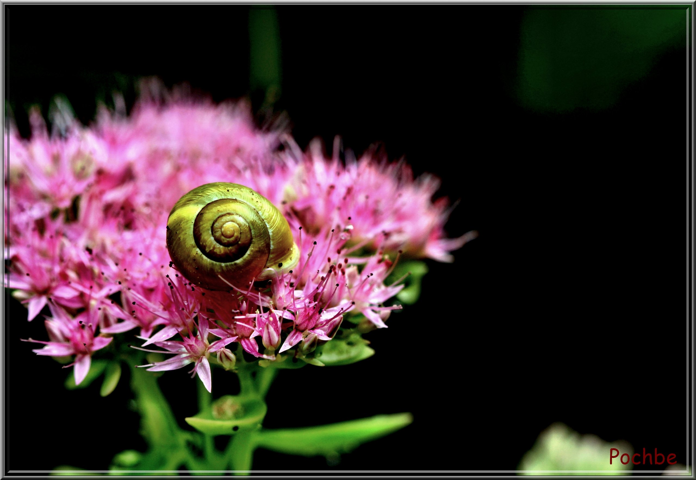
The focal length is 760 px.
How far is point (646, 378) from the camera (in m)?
0.201
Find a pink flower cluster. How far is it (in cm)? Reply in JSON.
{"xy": [130, 206], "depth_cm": 13.6}
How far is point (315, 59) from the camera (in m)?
0.194
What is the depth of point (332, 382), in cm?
17.9
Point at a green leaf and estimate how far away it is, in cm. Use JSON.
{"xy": [331, 435], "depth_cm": 13.9}
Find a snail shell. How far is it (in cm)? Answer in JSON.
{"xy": [228, 237], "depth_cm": 10.5}
